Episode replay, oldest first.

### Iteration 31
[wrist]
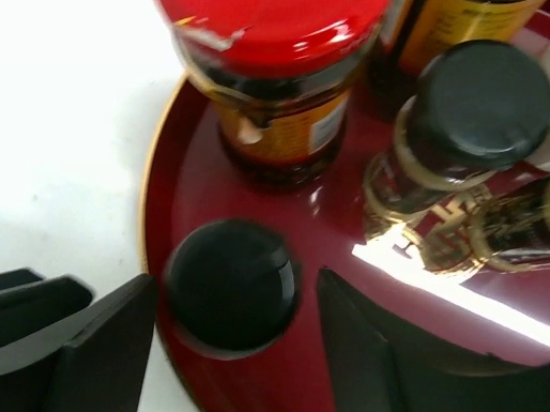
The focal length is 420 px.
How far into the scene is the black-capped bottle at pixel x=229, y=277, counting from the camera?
approximately 12.1 centimetres

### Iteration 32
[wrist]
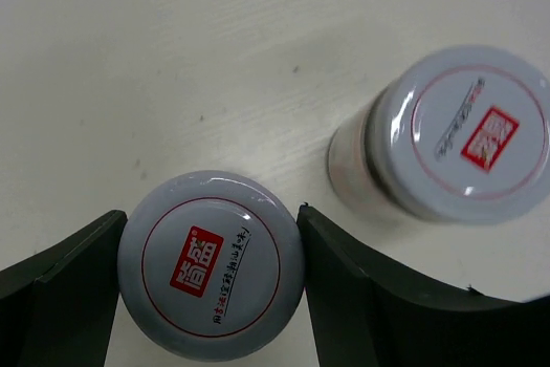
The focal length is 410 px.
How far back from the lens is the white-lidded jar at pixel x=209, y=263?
approximately 11.7 centimetres
